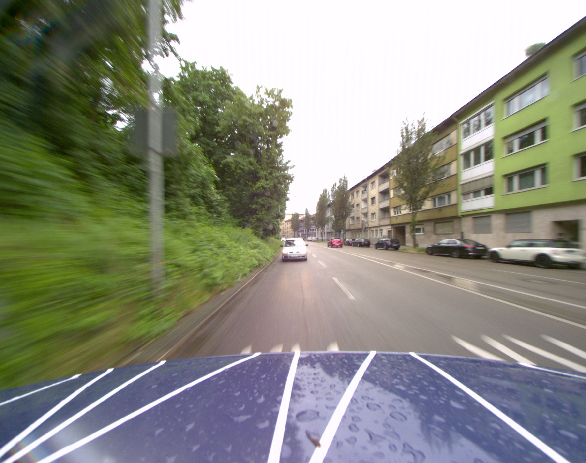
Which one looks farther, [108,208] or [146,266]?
[108,208]

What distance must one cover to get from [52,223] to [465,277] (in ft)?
37.4

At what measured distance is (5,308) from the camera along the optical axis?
2104mm

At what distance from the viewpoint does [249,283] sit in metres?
8.17

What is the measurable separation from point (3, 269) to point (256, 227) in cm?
2026

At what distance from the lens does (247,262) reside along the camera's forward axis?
30.4ft

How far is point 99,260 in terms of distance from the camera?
10.4ft

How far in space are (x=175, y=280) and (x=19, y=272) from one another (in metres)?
2.51

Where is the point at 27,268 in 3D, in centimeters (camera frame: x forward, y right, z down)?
(250, -289, 41)

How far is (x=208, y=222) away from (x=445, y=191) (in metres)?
23.1

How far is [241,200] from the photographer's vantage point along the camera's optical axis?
988 inches

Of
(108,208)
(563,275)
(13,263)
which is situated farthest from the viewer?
(563,275)

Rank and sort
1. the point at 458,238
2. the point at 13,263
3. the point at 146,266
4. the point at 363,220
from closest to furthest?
the point at 13,263 < the point at 146,266 < the point at 458,238 < the point at 363,220

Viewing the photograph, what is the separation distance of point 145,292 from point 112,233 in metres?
1.52

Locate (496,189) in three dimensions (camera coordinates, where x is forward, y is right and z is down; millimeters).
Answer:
(17224, 15889, -3242)

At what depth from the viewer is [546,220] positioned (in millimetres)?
14108

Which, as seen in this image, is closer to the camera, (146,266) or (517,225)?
(146,266)

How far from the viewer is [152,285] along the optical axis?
3.66 metres

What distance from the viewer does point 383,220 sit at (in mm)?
37356

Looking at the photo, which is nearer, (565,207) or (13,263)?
(13,263)

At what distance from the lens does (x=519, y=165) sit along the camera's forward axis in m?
15.5

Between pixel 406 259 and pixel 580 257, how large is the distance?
777cm

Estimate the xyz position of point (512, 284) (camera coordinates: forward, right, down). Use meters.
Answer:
(7.18, 7.27, 1.76)
